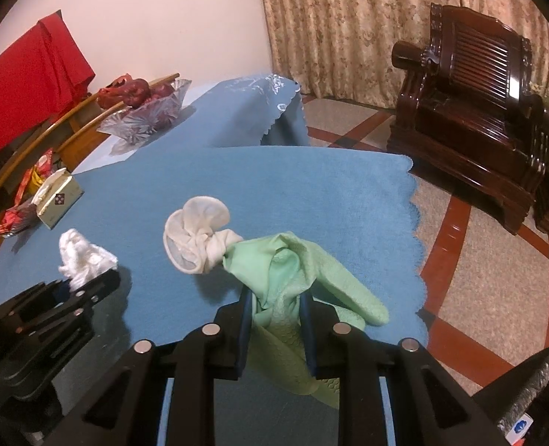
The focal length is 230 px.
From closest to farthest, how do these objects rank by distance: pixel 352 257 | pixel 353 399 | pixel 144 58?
pixel 353 399
pixel 352 257
pixel 144 58

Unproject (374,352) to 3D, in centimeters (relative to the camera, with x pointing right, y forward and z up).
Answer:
(3.3, 6.1, -4.3)

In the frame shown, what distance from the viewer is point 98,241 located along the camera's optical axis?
0.785 feet

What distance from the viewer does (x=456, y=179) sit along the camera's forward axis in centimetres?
89.2

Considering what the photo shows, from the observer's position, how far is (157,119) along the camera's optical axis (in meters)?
0.427

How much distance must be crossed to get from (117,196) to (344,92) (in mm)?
2024

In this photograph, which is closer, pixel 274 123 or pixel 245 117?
pixel 245 117

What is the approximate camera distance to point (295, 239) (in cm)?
10.9

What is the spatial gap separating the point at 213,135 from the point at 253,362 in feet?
1.248

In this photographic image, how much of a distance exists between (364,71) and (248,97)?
1.556 metres

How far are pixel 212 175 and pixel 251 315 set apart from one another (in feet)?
0.671

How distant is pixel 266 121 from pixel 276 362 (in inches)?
24.57

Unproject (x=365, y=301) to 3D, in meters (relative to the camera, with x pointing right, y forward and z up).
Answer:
(0.049, 0.110, -0.042)

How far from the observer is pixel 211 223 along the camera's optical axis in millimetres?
119

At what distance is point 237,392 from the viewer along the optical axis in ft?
0.377

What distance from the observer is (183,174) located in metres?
0.284

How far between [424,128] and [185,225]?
1.054 meters

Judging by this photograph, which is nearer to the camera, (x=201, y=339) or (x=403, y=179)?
(x=201, y=339)

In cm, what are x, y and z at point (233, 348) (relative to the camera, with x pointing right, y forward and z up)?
(-1.4, 6.9, -4.3)

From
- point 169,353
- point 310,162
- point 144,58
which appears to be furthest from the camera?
point 144,58

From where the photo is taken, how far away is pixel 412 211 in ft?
0.602

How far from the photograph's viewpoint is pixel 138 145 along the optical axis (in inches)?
17.95
